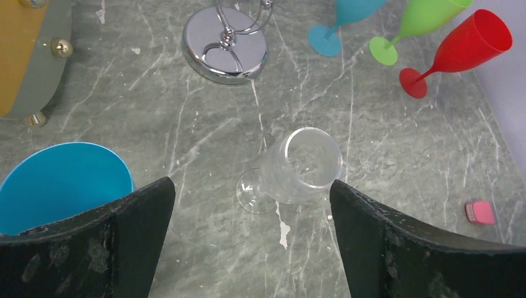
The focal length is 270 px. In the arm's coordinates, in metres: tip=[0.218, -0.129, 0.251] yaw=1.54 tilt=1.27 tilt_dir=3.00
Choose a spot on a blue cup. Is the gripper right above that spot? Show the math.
Blue cup: at (74, 177)
Spot straight below the gripper: (200, 222)
Offset right in the picture ~ -0.123 m
Offset up in the picture ~ 0.020 m
Picture right, in the arm's axes = (cos(yaw), sin(yaw)) = (cos(1.54), sin(1.54)) = (0.031, 1.000)
Picture up, in the arm's axes = (-sin(yaw), cos(yaw)) = (-1.000, 0.031)
Move = offset right * picture right + offset up * picture up = -0.123 * (0.031, 1.000) + 0.020 * (-1.000, 0.031) = (-0.024, -0.122) m
Goal = tip + move = (0.218, -0.129) + (-0.024, -0.122) = (0.194, -0.251) m
Distance to move = sqrt((-0.024)**2 + (-0.122)**2) = 0.124 m
Lined up (within 0.02 m)? 0.124 >= 0.02, so no
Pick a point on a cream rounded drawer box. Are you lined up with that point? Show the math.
Cream rounded drawer box: at (35, 20)
Spot straight below the gripper: (200, 222)
Offset right in the picture ~ -0.198 m
Offset up in the picture ~ 0.184 m
Picture right, in the arm's axes = (cos(yaw), sin(yaw)) = (cos(1.54), sin(1.54)) = (0.031, 1.000)
Picture up, in the arm's axes = (-sin(yaw), cos(yaw)) = (-1.000, 0.031)
Move = offset right * picture right + offset up * picture up = -0.198 * (0.031, 1.000) + 0.184 * (-1.000, 0.031) = (-0.190, -0.192) m
Goal = tip + move = (0.218, -0.129) + (-0.190, -0.192) = (0.028, -0.321) m
Distance to move = sqrt((-0.190)**2 + (-0.192)**2) = 0.270 m
Lined up (within 0.02 m)? 0.270 >= 0.02, so no
